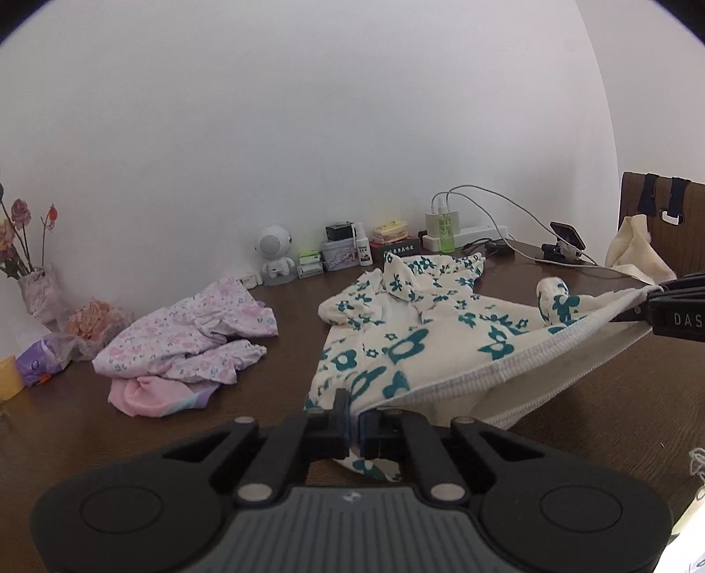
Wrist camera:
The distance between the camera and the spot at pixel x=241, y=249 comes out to 74.3 cm.
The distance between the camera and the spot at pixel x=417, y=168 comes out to 75.7 cm.
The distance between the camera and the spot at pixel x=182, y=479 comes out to 5.9 cm.
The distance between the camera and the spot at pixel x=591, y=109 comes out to 75.8 cm.
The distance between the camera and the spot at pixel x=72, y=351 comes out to 49.9 cm.
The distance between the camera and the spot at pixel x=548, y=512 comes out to 4.7 cm.
